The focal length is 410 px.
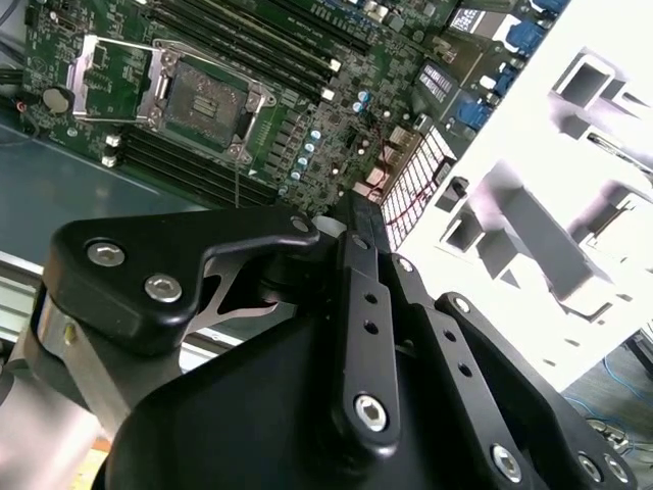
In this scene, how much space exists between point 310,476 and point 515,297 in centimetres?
45.0

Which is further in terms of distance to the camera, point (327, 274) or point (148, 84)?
point (148, 84)

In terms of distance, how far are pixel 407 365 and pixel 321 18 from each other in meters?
0.282

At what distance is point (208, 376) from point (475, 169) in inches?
6.75

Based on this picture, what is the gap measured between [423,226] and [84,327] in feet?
0.569

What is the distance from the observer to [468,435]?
0.222ft

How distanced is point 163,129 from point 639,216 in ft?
1.429

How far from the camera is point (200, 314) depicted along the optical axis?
93 mm

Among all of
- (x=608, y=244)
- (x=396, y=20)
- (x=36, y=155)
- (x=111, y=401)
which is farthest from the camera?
(x=608, y=244)

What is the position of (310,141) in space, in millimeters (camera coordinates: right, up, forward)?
(-12, 87, 345)

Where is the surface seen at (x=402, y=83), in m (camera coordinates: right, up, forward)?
(0.061, 0.126, 0.318)

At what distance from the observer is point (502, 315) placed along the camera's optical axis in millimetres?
465

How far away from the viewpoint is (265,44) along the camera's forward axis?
30.6 cm

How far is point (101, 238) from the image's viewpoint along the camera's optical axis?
7.7 centimetres

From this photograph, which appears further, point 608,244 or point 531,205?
point 608,244

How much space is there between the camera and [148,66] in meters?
0.310

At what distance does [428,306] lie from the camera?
0.109m

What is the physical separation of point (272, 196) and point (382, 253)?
25.6cm

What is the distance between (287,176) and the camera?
1.190ft

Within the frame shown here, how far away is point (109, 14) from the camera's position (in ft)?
0.989

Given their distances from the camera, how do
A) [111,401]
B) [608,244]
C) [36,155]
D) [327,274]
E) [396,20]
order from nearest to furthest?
[111,401] → [327,274] → [396,20] → [36,155] → [608,244]

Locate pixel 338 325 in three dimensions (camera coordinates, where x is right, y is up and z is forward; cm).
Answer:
(0.3, -1.6, 8.1)

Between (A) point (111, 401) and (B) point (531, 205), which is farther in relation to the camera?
(B) point (531, 205)
